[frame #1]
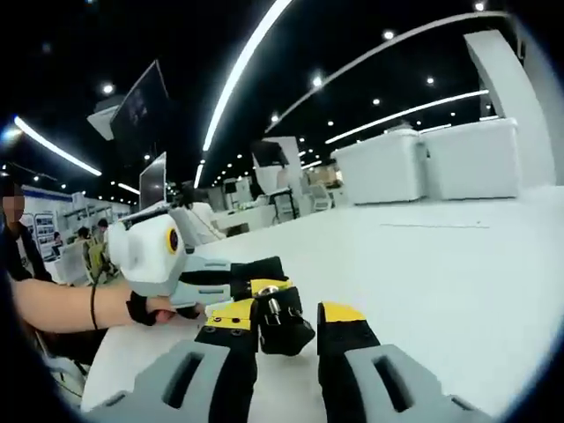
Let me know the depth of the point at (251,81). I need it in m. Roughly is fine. 2.5m.
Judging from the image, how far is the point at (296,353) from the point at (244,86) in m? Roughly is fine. 3.5m.
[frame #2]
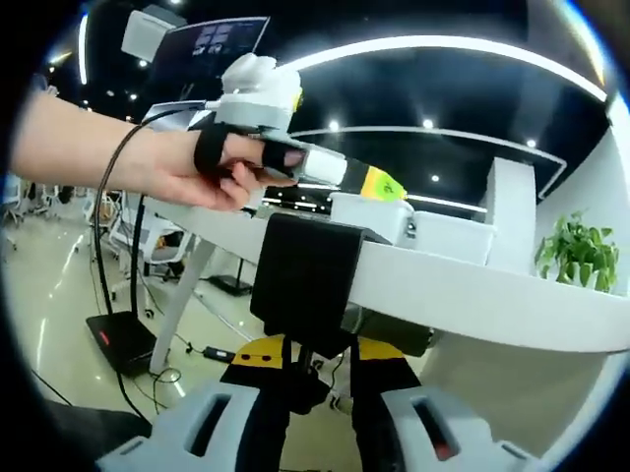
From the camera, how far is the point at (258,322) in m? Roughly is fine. 1.5m.
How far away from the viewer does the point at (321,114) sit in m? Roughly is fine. 3.1m.
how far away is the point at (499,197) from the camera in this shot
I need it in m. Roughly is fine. 2.1m.
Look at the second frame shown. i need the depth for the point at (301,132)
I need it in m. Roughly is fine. 3.7m.
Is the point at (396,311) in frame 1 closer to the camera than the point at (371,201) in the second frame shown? Yes.
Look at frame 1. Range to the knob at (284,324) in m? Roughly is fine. 0.1m.
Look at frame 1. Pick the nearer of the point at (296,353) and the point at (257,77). The point at (296,353).
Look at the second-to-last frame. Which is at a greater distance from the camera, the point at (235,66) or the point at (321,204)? The point at (321,204).
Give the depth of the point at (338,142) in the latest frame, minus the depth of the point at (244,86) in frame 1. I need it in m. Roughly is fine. 1.2m.
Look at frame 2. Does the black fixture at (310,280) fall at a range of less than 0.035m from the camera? No.
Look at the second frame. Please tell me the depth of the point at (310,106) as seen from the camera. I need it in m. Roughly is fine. 3.0m.
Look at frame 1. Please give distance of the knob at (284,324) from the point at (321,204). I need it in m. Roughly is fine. 3.3m.
